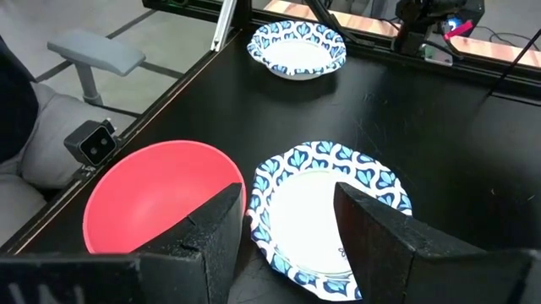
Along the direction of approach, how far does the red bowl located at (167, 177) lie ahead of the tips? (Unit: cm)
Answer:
20 cm
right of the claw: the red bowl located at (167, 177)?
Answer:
no
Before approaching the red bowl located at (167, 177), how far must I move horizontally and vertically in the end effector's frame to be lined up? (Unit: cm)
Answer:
13 cm to the left, 9 cm down
